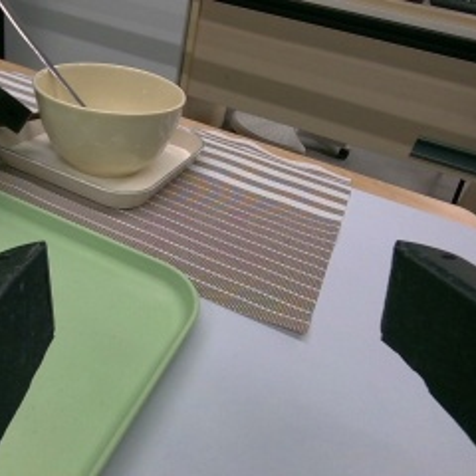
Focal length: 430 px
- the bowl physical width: 4.0 inches
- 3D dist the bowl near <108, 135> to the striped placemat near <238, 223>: 4.7 inches
